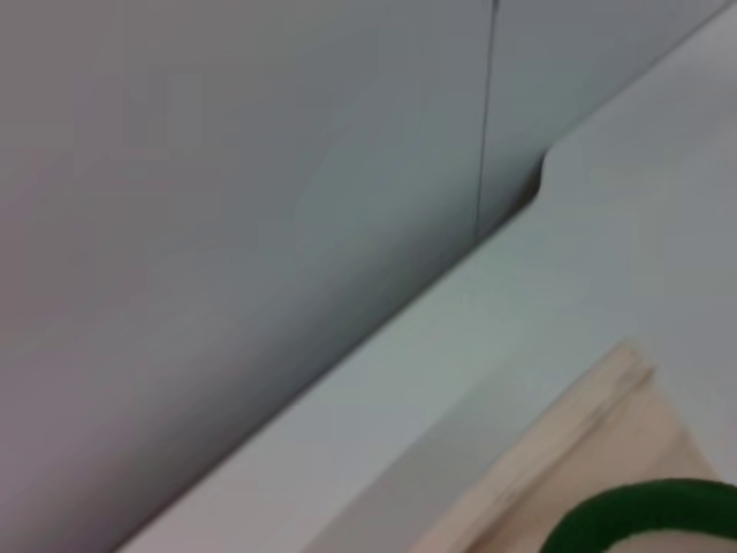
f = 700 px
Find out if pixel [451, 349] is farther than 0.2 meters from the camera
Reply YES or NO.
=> YES
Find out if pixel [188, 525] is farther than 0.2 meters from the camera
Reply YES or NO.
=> YES
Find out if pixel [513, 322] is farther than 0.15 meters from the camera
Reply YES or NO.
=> YES
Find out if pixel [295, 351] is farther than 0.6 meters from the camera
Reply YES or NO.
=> NO
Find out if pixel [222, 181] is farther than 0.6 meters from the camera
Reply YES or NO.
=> NO
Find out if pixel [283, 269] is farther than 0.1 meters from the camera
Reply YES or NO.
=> YES
